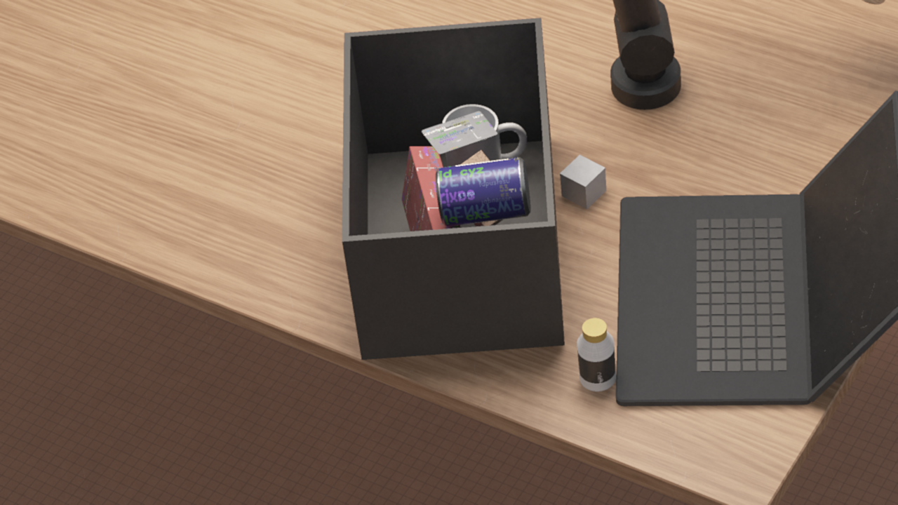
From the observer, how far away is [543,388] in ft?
11.011

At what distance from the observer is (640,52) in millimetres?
3614

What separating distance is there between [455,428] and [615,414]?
1219 mm

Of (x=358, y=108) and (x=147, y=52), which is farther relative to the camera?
(x=147, y=52)

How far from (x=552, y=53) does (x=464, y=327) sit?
56.8cm

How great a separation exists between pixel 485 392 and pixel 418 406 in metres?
1.204

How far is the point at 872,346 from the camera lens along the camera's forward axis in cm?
338.2

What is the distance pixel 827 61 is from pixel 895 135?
15.67 inches

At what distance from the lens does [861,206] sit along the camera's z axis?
335.6cm

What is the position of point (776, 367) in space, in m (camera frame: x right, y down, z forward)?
(0.408, 0.143, 3.331)

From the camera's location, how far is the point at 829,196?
3449 millimetres

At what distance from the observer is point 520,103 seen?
3605 mm

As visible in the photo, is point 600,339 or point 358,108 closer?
point 600,339

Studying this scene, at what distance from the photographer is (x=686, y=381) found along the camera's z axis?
3329 mm

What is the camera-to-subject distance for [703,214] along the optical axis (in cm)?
352.4

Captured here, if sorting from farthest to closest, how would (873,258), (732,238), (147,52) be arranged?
(147,52)
(732,238)
(873,258)

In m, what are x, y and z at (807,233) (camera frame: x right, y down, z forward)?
(0.465, -0.024, 3.466)
